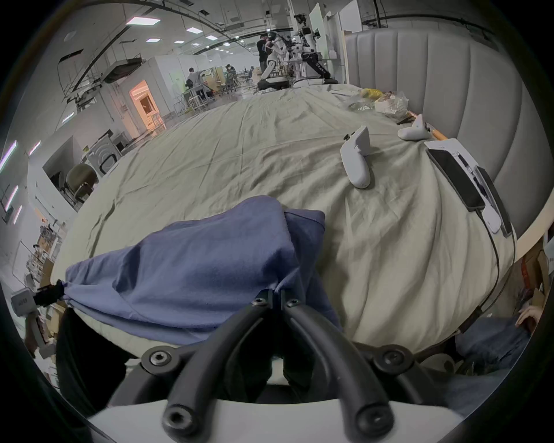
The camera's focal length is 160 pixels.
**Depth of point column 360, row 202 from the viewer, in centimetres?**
about 19.6 cm

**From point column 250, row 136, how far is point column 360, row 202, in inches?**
about 12.4 in

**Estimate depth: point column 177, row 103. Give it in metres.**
about 4.698 m

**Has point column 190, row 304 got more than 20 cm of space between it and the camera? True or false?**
false

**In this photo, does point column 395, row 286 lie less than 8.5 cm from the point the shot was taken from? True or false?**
false

